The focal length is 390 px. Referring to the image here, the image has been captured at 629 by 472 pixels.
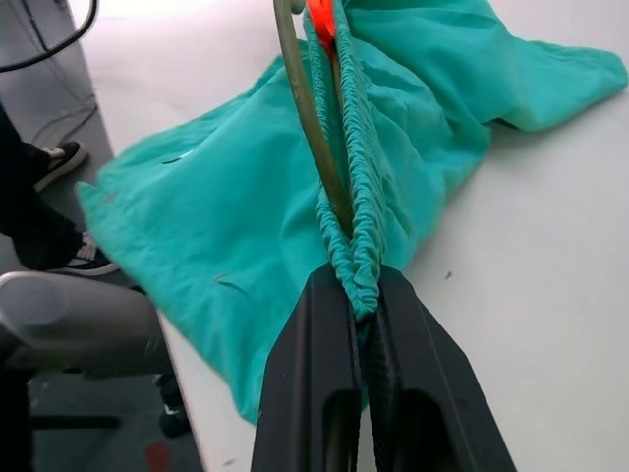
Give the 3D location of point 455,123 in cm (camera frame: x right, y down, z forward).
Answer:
(9.6, -7.4, 25.2)

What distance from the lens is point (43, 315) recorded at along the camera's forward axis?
35.8cm

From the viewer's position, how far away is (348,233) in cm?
8.6

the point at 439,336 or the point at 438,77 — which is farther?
the point at 438,77

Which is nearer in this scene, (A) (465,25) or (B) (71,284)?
(A) (465,25)

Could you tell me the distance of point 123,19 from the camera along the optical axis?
0.419m

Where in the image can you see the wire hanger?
(307, 109)

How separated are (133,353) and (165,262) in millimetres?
311

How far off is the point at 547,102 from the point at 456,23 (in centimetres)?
8.8

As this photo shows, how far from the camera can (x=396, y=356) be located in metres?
0.064

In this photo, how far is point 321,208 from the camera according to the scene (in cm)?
9.2

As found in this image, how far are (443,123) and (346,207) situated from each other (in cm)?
18.4

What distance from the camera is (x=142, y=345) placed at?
441 millimetres

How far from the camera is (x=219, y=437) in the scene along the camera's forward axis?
0.179m

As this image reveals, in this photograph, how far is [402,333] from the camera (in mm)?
66

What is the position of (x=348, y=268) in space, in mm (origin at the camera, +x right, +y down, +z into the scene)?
(8, 6, 77)

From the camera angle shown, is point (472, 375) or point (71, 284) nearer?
point (472, 375)

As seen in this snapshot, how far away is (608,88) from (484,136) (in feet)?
0.423
